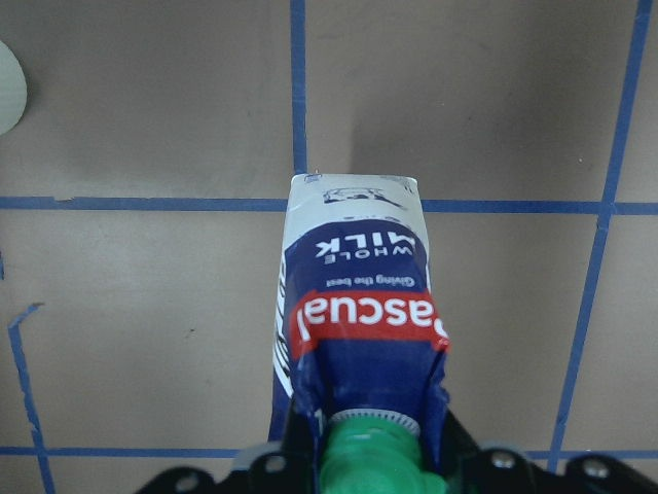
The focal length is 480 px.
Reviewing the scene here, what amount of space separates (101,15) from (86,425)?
34.7 cm

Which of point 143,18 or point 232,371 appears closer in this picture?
point 143,18

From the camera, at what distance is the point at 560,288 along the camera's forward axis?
1.287 feet

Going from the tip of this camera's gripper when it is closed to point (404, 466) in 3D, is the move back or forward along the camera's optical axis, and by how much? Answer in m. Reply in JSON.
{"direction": "back", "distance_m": 0.035}

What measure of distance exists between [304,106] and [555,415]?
35.1cm

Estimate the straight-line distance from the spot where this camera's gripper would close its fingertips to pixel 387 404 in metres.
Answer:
0.032

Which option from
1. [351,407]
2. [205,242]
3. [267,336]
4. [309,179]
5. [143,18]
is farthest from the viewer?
[267,336]

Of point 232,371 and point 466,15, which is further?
point 232,371

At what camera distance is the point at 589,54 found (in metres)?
0.334

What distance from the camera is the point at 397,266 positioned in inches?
6.11

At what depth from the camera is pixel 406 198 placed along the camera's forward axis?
0.697 feet

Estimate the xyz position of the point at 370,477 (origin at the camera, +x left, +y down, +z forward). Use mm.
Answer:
(-9, 60, 122)

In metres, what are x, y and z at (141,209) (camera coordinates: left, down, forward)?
(0.150, -0.027, 0.369)

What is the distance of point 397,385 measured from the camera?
0.436 feet

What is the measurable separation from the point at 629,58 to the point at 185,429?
471 millimetres

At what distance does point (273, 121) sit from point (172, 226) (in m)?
0.115

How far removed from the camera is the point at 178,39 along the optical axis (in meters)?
0.329

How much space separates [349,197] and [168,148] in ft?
0.679

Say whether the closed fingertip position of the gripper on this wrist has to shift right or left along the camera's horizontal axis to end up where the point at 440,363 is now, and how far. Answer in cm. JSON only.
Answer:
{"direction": "right", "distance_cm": 1.9}

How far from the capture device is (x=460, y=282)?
390mm

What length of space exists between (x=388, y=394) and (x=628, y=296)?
349 mm

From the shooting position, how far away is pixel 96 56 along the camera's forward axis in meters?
0.332

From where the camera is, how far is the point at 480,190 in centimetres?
36.6

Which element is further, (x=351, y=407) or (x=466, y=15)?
(x=466, y=15)

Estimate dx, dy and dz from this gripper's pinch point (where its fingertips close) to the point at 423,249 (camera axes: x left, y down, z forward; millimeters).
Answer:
(-22, -58, 19)

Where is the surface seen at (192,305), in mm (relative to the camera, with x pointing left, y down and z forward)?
(118, 51, 395)

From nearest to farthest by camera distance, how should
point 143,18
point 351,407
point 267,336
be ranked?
point 351,407 → point 143,18 → point 267,336
